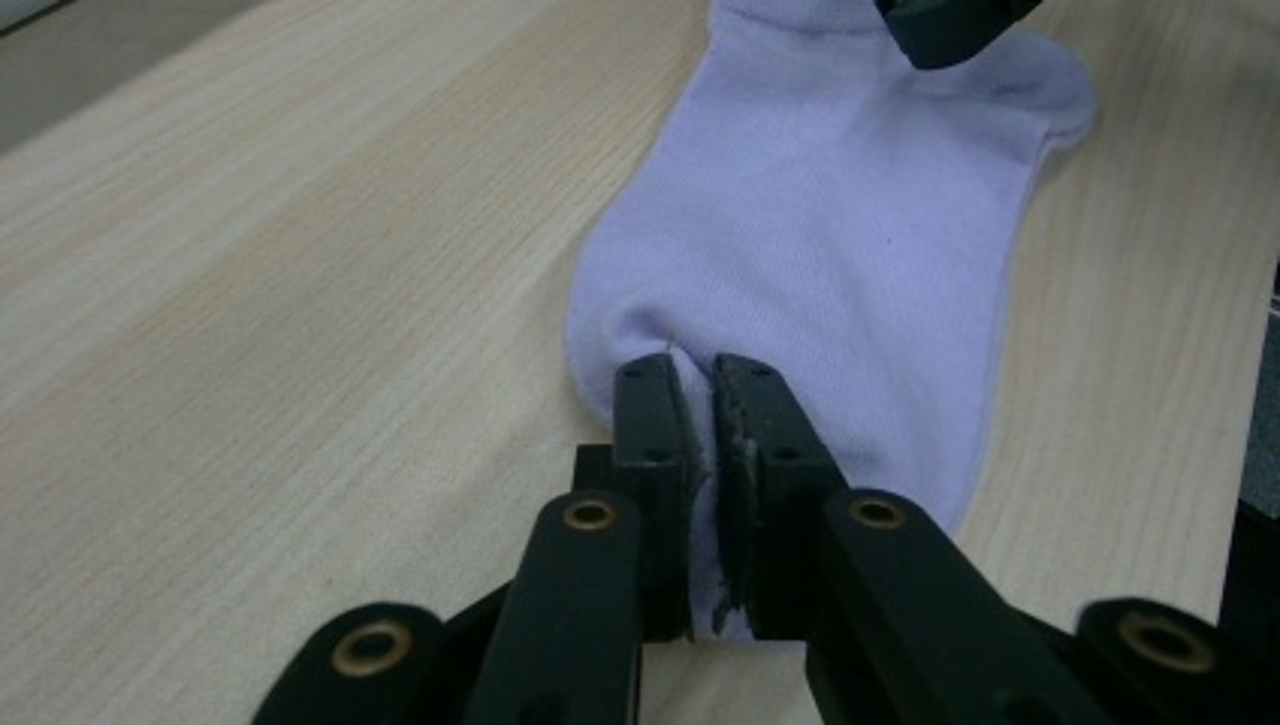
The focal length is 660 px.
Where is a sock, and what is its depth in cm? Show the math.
Position in the image: (801, 240)
Edges: (637, 170), (1005, 287)
Span in pixels = √((1005 - 637)² + (287 - 170)²) = 386 px
Actual span ≈ 8.2 cm
Distance from the camera = focal length × actual span / span in pixels = 660 × 8.2 / 386 = 14.0 cm
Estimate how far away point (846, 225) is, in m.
0.14
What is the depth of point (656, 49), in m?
0.17
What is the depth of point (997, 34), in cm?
12.8
